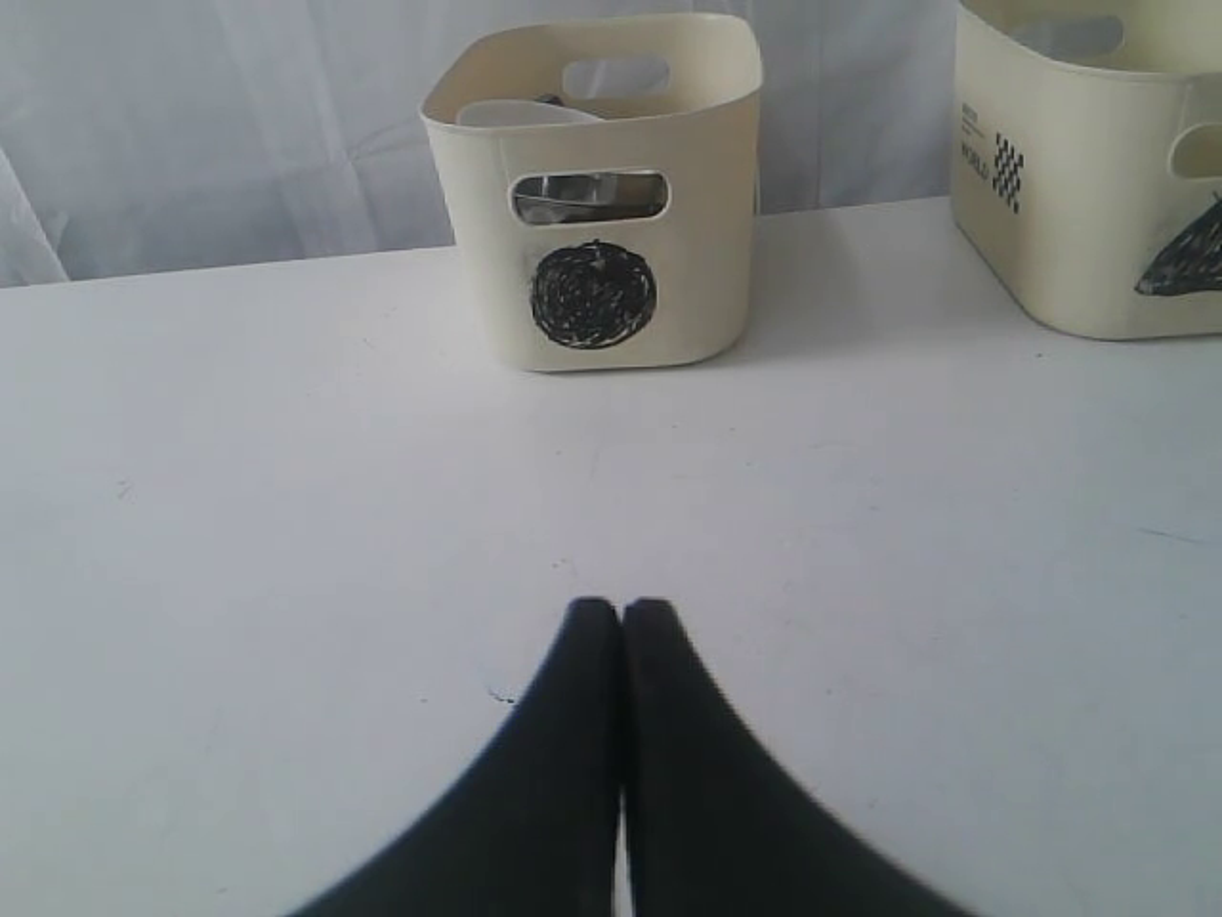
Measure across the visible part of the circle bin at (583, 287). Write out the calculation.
True size ≈ 15.7 cm
Edge pixels: (447, 203), (754, 184)
Size in the image = √((754 − 447)² + (203 − 184)²) = 308 px
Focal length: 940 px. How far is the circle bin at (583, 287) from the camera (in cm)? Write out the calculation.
Depth = focal length × true size ÷ size in the image = 940 × 15.7 ÷ 308 = 47.9 cm
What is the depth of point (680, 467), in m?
0.45
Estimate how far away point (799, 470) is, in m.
0.43
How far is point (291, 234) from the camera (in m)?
0.78
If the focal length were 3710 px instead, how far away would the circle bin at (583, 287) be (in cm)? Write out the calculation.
Depth = focal length × true size ÷ size in the image = 3710 × 15.7 ÷ 308 = 189.1 cm
